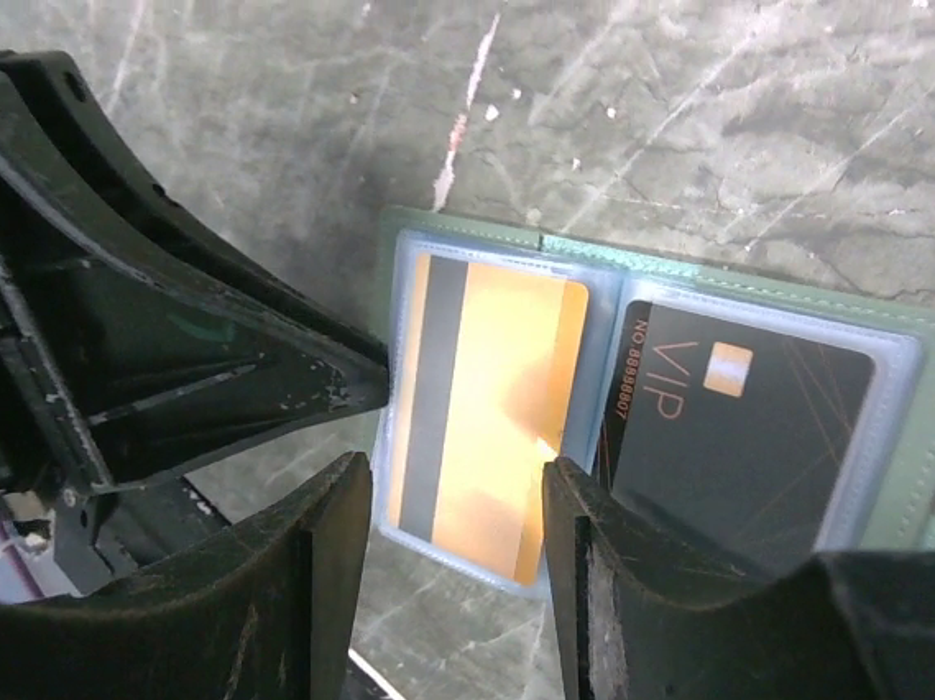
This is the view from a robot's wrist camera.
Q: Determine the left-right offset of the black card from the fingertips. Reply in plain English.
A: 2.4 inches to the right.
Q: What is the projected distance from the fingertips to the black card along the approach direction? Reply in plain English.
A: Approximately 0.3 inches.
